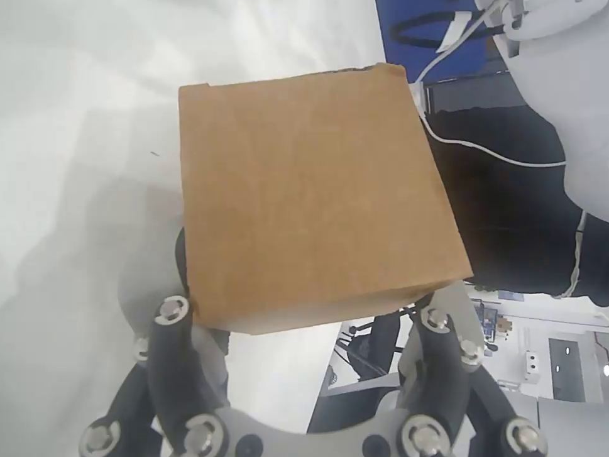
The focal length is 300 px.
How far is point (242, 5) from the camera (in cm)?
19.4
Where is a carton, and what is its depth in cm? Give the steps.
Location: (310, 191)
Endpoints: (183, 214), (443, 185)
Size in the image = sqrt((443 - 183)^2 + (214 - 185)^2) = 262 px
Physical size ≈ 7.9 cm
Distance = focal length * physical size / size in the image = 300 * 7.9 / 262 = 9.0 cm
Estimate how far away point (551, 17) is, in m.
0.22
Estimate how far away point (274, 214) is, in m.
0.09
